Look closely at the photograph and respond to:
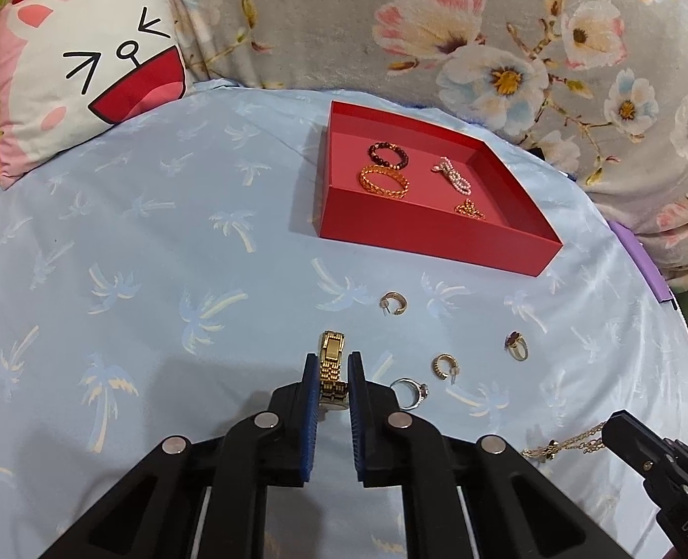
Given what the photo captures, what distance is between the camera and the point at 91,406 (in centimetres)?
11.3

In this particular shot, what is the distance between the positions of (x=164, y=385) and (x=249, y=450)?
104 millimetres

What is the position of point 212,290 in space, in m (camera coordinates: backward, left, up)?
(-0.186, 0.086, -0.007)

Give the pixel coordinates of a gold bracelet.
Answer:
[383, 183]

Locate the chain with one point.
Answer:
(565, 444)

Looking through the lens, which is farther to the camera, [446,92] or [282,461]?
[446,92]

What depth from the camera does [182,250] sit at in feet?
0.664

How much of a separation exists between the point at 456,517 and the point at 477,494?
1.7cm

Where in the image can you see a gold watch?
(333, 352)

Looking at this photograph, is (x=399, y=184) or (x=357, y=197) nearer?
(x=357, y=197)

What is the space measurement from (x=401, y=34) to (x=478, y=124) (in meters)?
0.238

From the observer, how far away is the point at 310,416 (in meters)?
0.082

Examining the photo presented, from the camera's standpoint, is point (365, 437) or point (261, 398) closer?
point (365, 437)

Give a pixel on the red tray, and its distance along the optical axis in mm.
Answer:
(431,241), 247 mm

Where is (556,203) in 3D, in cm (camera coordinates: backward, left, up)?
(-42.1, -37.0, 13.1)

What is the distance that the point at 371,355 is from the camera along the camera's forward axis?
0.182 meters

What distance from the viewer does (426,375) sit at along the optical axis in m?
0.180

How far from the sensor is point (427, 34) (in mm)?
380

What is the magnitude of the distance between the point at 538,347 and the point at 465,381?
9.3 cm

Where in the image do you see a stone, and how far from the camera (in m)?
(516, 346), 0.210 m

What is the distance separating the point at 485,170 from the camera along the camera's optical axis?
1.300ft

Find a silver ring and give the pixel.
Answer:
[409,390]

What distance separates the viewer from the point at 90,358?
0.130m
